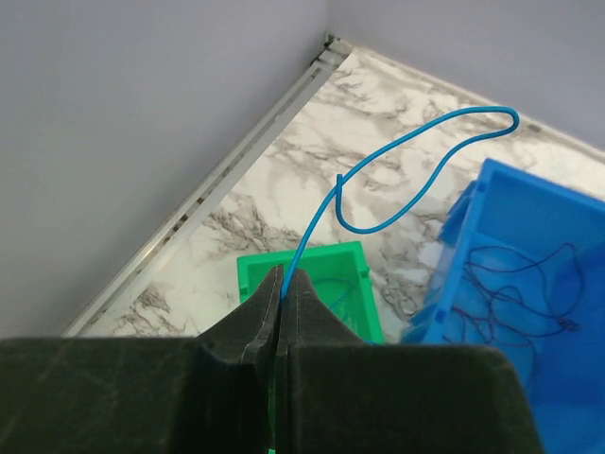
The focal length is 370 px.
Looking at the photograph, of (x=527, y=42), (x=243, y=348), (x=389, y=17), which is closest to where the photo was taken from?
(x=243, y=348)

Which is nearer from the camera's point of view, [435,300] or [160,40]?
[435,300]

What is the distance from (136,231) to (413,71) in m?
0.46

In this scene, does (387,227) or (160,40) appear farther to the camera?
(387,227)

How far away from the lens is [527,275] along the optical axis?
1.370 feet

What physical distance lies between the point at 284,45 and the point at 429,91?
0.23 metres

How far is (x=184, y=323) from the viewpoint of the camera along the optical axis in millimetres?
398

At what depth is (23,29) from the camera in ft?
0.80

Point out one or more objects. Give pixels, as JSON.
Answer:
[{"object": "green bin", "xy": [306, 257]}]

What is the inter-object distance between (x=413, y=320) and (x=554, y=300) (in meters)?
0.17

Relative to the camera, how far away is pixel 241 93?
1.641 feet

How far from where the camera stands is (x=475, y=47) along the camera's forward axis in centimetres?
50.5

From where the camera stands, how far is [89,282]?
1.396 feet

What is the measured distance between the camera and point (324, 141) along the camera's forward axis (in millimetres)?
505

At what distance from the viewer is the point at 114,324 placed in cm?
39.8

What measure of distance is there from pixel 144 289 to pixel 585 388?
0.43m

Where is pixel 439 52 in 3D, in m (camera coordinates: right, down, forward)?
(0.197, -0.263, 0.539)

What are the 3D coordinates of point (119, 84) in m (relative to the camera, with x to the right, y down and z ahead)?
(-0.166, -0.132, 0.329)
